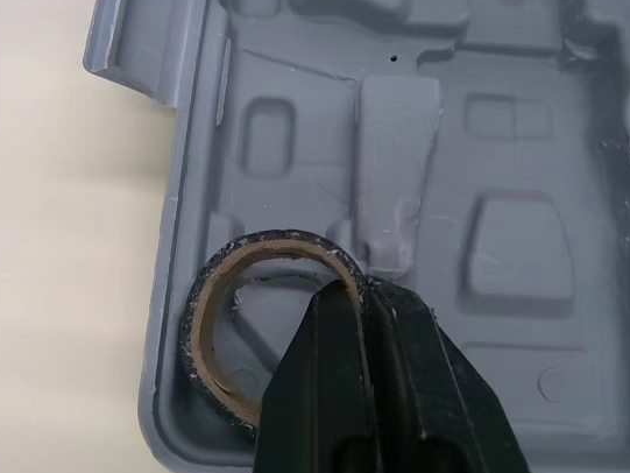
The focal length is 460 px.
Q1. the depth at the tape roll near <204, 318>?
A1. Estimated at 10 centimetres.

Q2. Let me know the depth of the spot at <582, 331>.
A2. 11 centimetres.

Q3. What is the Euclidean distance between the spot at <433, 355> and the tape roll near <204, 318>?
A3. My estimate is 5 centimetres.

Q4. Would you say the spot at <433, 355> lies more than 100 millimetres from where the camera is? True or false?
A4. false

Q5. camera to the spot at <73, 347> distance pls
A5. Maybe 12 centimetres.

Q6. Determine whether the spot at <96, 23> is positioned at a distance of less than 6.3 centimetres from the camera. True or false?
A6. false

